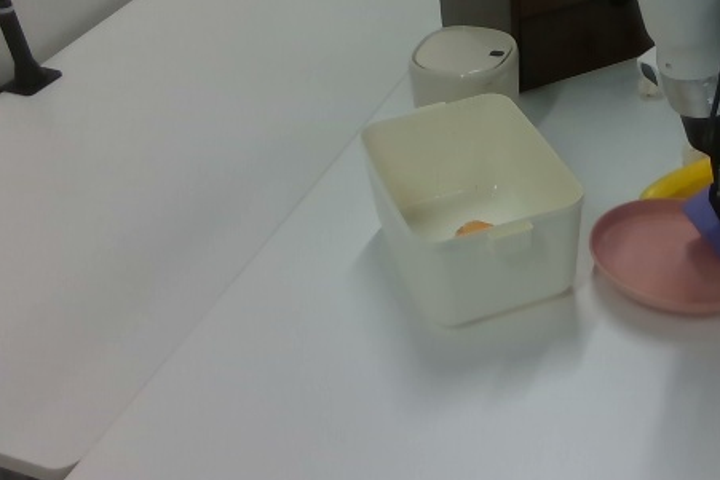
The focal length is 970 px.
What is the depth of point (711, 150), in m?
0.957
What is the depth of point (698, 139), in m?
0.956
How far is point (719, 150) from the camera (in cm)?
95.2
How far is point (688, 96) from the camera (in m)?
0.910
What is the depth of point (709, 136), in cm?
94.5
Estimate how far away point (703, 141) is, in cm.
95.3
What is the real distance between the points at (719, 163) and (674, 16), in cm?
18.3
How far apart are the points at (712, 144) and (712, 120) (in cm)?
2.3
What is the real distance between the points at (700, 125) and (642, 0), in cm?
14.7
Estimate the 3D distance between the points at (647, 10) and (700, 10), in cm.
4.8
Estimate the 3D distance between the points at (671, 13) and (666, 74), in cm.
8.0
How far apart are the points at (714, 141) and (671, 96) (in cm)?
6.3
